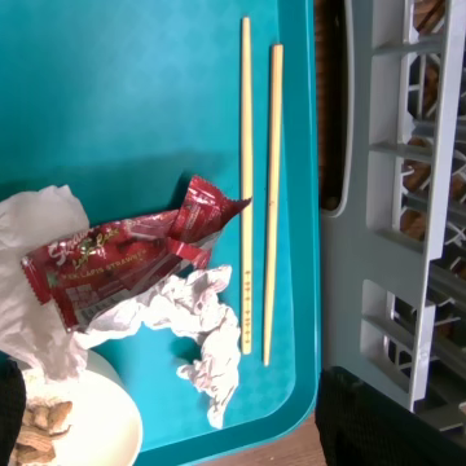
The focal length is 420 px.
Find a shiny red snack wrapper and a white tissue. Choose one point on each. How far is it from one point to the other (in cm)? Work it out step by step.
Shiny red snack wrapper: pixel (97, 267), depth ≈ 25.3 cm
White tissue: pixel (36, 218), depth ≈ 25.6 cm
Difference in the image plane ≈ 4.8 cm
Depth difference = 25.6 - 25.3 = 0.3 cm
Total distance = √(difference in the image plane² + depth difference²) = √(4.8² + 0.3²) = 4.8 cm
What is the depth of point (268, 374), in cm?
35.1
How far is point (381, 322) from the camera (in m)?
0.27
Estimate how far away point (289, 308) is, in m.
0.33
